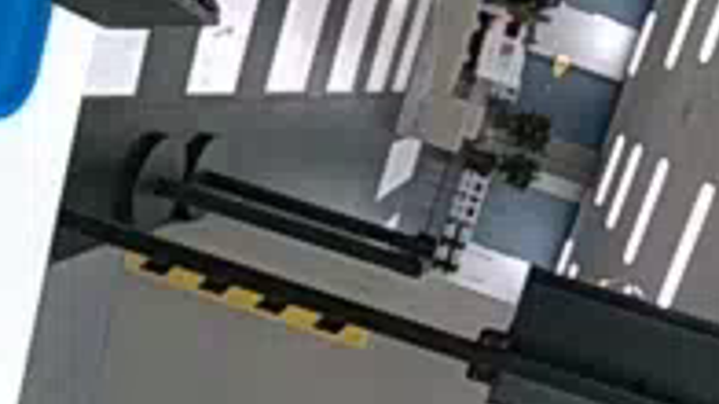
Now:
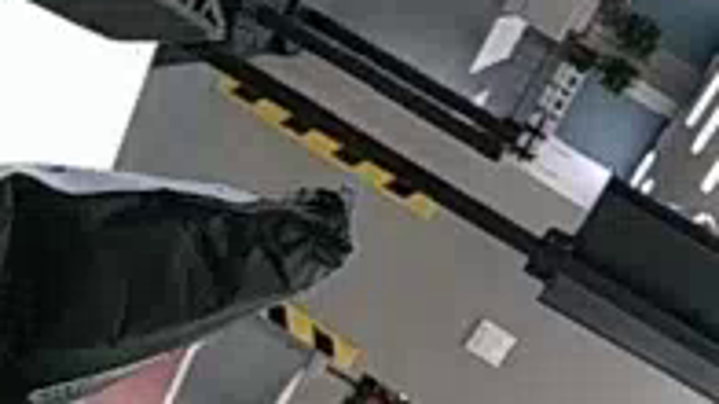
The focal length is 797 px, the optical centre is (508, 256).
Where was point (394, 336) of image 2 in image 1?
out of view
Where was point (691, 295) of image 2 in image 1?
[633, 363]
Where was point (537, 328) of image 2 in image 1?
out of view
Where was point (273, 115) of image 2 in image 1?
[188, 282]
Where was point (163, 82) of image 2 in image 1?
[71, 278]
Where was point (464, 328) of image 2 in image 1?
out of view
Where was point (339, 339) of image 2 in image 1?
out of view
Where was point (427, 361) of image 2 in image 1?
out of view
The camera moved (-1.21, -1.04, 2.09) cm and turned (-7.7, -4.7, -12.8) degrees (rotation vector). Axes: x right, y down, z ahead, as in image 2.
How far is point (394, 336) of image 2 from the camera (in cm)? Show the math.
In image 1: out of view, so can't triangulate
Depth ≈ 253.9 cm
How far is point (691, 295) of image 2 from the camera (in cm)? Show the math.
In image 1: (633, 363)
Lens distortion: small
Without the rotation = (633, 363) rotated by (7.7, 4.7, 12.8) degrees = (684, 289)
Parallax in x = 684 − 691 = -7 px, too small to triangulate
Depth ≈ 168.6 cm
